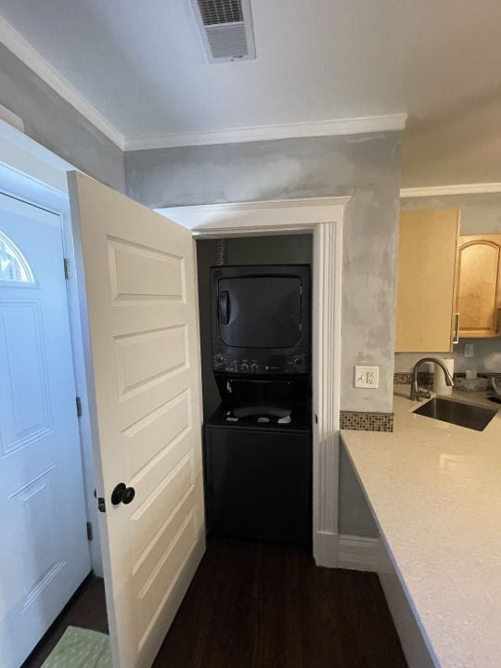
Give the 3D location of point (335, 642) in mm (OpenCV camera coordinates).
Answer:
(385, 1398, 1402)

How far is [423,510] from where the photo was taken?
1039 millimetres

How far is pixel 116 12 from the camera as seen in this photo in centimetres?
92

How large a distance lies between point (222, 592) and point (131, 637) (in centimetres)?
64

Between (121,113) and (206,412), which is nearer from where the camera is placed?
(121,113)

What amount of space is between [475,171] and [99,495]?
2806 mm

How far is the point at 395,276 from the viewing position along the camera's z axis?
1.55 metres

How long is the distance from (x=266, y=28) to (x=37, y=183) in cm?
97

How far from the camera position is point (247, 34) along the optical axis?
3.25 feet

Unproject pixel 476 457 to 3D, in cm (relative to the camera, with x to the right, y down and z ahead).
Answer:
(100, 55, 137)

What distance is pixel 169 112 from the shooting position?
1.42m

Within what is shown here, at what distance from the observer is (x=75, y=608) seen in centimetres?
159

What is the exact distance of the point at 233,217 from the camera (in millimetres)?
1618

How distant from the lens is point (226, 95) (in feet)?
4.27

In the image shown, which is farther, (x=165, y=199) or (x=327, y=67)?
(x=165, y=199)

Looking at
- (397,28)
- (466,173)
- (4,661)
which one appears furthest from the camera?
(466,173)

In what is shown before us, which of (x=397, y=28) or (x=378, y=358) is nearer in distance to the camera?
(x=397, y=28)

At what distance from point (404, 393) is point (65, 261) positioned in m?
2.33

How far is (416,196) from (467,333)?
1132mm

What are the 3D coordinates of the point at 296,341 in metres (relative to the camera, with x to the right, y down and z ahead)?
(0.29, 0.05, 1.96)

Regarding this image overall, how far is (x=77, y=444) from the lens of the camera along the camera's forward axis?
1646mm

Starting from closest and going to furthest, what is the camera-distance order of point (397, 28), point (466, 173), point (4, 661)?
1. point (397, 28)
2. point (4, 661)
3. point (466, 173)

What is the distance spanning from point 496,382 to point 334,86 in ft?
7.93
